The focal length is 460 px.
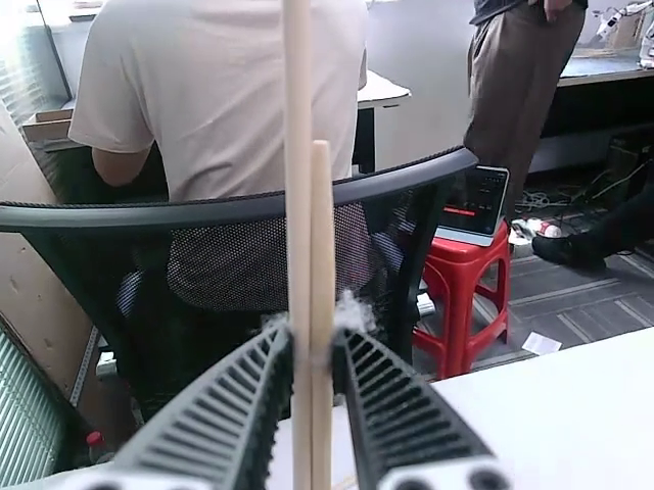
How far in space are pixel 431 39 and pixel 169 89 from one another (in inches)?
64.76

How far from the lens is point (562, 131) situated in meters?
2.36

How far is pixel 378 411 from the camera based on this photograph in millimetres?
94

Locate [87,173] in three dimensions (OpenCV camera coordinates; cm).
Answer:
(-72.1, -21.9, 139.7)

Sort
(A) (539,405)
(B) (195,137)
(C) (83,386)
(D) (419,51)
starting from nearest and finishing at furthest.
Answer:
(A) (539,405) → (B) (195,137) → (C) (83,386) → (D) (419,51)

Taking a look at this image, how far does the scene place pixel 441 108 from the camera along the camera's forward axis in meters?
2.10

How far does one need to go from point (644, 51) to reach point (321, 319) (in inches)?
93.68

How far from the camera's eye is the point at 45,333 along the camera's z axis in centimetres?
103.6

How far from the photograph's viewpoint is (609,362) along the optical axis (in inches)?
18.79

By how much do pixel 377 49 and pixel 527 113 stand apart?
0.79m

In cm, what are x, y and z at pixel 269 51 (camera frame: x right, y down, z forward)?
(-7.3, -24.8, 59.2)

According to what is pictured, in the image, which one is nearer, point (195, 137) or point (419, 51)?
point (195, 137)

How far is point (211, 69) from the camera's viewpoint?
0.58m

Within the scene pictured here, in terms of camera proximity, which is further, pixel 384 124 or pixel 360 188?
pixel 384 124

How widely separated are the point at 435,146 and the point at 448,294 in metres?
1.07

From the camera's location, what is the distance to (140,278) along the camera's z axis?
1.804ft

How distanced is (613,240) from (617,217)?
0.291ft

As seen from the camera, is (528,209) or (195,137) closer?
(195,137)

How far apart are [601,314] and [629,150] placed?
1.03 meters

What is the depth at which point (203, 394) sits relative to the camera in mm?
96

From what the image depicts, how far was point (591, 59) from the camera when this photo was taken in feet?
6.71

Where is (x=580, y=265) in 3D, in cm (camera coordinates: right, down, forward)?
(104.3, 8.3, 190.2)

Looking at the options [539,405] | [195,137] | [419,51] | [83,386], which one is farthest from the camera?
[419,51]
